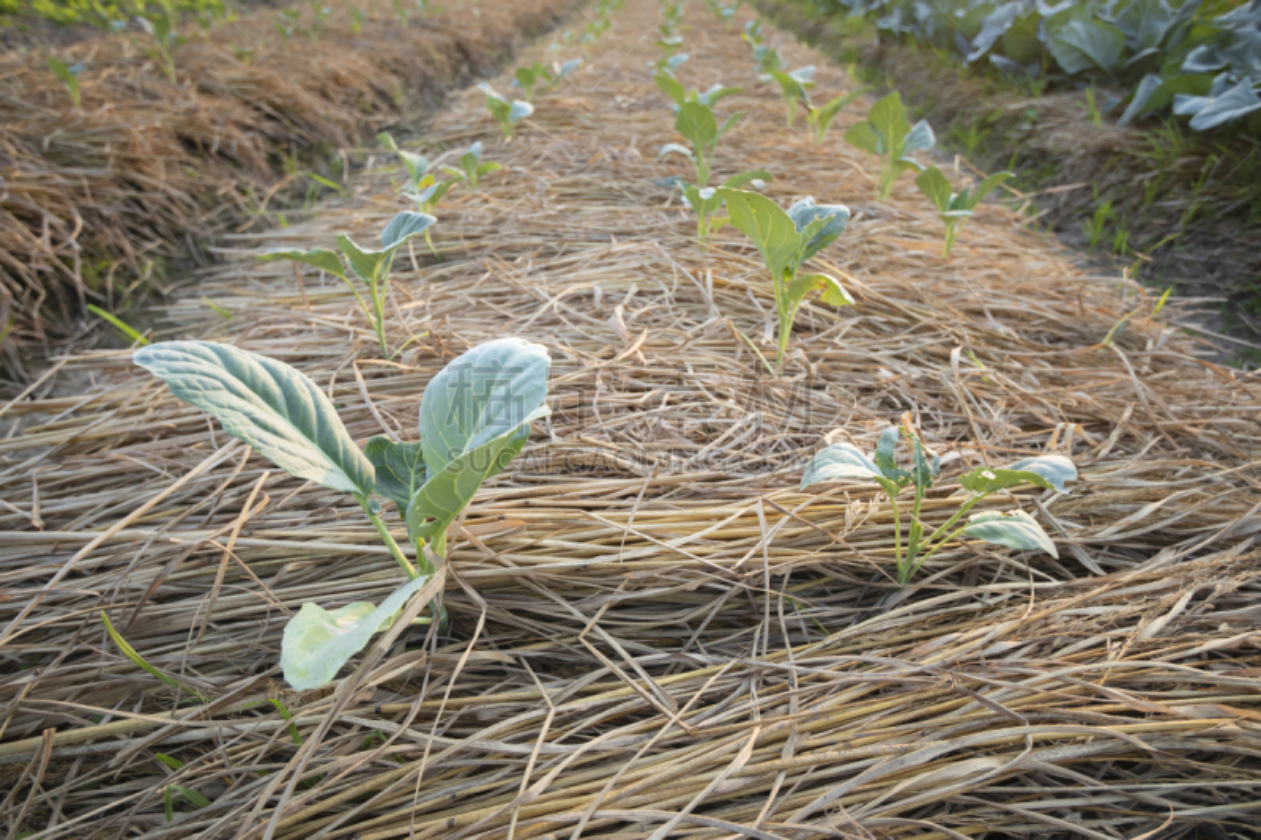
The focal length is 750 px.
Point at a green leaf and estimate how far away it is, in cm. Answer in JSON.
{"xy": [265, 408], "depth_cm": 29.4}
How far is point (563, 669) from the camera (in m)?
0.341
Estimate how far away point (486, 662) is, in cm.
33.7
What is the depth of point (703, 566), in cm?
37.0
